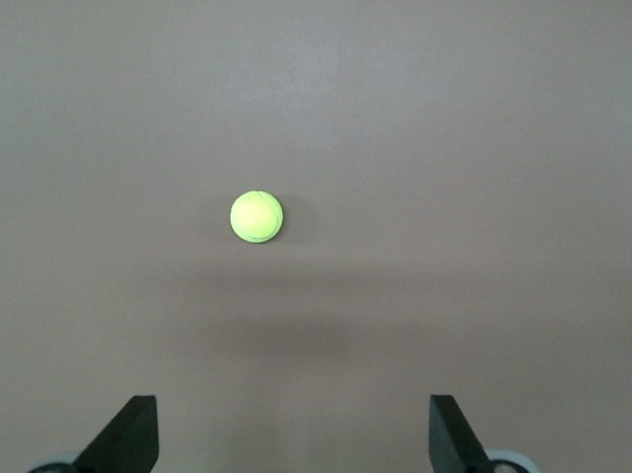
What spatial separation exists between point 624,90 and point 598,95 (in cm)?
3.5

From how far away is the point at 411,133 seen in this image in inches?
23.72

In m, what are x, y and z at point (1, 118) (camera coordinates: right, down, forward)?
(-0.412, -0.155, 0.604)

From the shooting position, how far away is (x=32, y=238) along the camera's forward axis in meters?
0.63

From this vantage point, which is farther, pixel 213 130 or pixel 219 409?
pixel 219 409

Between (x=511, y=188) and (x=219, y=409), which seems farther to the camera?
(x=219, y=409)

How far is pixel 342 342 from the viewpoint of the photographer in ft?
2.15

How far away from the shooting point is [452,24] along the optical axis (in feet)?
1.89

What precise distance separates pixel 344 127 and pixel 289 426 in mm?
435

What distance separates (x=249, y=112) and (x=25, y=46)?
0.974 feet

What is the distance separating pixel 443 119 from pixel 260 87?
242mm

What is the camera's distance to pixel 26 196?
623mm

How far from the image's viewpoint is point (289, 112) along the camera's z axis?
1.967 ft

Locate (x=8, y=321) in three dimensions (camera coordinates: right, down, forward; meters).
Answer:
(-0.433, 0.120, 0.655)

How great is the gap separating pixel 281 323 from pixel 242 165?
22.6cm

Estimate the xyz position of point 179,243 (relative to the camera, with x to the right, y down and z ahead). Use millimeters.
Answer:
(-186, 9, 632)

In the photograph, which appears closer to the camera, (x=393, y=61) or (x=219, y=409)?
(x=393, y=61)

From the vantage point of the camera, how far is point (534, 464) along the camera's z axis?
2.254 ft

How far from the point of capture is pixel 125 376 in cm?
66.8

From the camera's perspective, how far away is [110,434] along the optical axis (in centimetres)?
12.5

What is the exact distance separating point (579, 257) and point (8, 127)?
2.585ft
